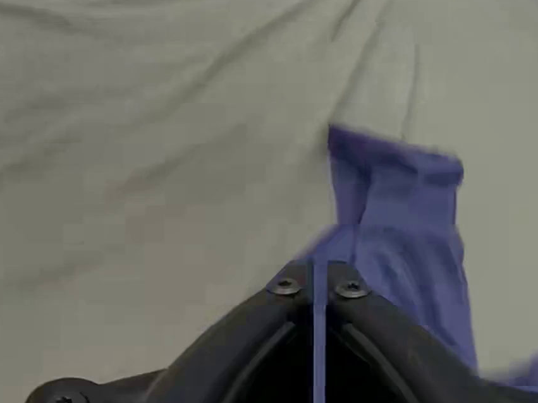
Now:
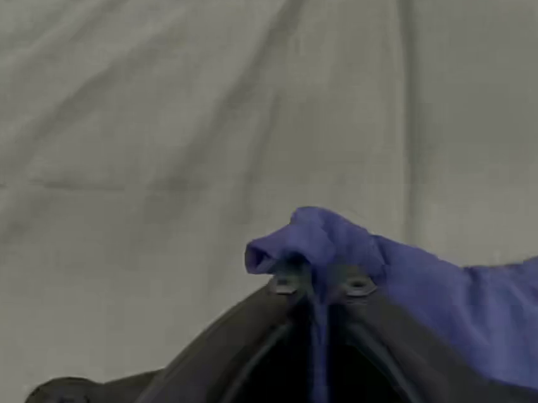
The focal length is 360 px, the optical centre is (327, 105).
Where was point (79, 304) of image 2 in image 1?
[130, 341]
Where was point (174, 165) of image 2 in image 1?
[215, 261]
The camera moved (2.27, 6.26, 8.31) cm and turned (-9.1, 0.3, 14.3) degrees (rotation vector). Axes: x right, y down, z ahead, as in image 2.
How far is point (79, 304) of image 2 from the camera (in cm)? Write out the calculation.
In image 1: (130, 341)
Lens distortion: too large to triangulate
Estimated depth ~ 12.6 cm
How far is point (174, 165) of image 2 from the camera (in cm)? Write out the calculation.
In image 1: (215, 261)
Lens distortion: too large to triangulate
Estimated depth ~ 17.9 cm
